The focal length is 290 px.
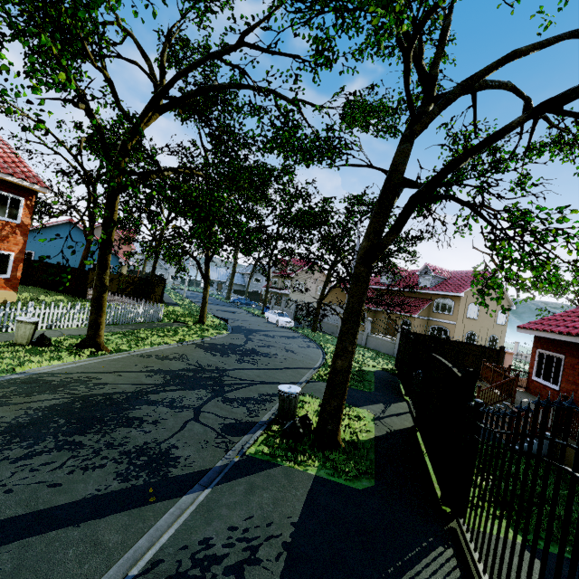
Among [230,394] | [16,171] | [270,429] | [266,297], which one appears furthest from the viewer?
[266,297]

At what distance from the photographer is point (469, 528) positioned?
5055 millimetres

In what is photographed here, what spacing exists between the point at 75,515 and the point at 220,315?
87.4ft

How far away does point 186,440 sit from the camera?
6457 millimetres

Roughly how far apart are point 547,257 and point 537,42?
5.04 metres

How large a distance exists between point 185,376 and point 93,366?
9.90ft

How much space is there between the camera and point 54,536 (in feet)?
12.3

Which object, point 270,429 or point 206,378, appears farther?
point 206,378

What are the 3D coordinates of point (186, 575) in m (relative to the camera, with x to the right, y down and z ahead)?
(-1.25, 3.49, 3.53)

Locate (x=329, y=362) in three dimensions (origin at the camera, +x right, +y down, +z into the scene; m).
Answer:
(2.34, 4.23, 16.80)

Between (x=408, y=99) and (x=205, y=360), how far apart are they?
1179 centimetres

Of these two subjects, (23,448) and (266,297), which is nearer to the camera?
(23,448)

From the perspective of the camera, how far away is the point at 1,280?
15.4 metres

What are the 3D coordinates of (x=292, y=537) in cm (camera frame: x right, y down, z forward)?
(5, 367, 428)

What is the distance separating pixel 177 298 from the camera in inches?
1527

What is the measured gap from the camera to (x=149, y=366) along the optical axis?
10766 millimetres

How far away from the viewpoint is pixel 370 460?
268 inches

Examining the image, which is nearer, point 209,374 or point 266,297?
point 209,374

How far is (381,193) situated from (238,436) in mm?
6907

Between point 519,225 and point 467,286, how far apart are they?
25936mm

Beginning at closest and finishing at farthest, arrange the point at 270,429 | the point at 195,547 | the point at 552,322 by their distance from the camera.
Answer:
the point at 195,547
the point at 270,429
the point at 552,322

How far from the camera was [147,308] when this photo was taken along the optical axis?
20.2 m

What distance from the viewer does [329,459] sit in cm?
657
